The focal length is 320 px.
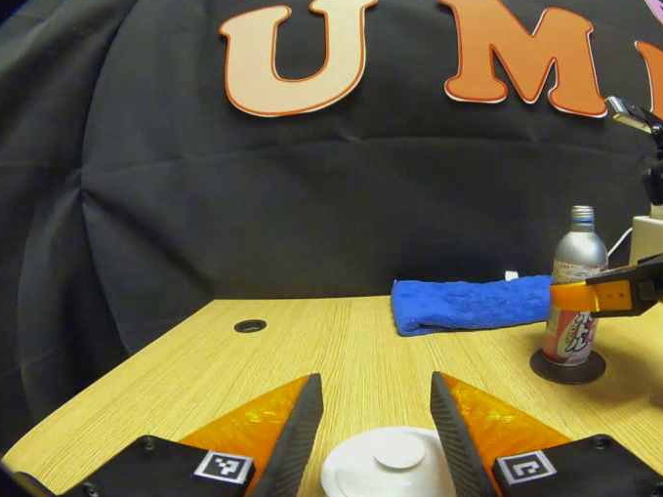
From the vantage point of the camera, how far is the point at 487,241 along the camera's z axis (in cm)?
53.4

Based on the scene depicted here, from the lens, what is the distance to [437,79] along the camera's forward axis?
0.457m

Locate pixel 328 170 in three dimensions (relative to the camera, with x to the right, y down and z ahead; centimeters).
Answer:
(-0.7, -15.7, 54.0)

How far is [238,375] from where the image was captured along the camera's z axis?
350 mm

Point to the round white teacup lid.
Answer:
(391,479)

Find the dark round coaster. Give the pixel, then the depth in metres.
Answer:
(567, 373), 0.239 metres

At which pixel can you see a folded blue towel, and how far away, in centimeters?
[467, 304], 43.8 centimeters

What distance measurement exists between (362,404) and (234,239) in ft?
1.426

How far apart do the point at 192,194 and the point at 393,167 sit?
1.287ft

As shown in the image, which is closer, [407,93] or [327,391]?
[327,391]

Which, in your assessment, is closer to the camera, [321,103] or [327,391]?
[327,391]

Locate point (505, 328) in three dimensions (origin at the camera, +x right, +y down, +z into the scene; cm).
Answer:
(24.7, 13.2, 38.6)

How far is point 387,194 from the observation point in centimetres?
53.8

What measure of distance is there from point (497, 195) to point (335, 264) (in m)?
0.337

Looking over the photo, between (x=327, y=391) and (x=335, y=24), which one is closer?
(x=327, y=391)

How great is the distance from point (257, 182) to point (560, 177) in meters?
0.582

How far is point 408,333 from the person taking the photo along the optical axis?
1.379ft

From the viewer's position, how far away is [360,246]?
57.3 cm

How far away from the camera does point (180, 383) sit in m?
0.323

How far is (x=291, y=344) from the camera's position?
435mm
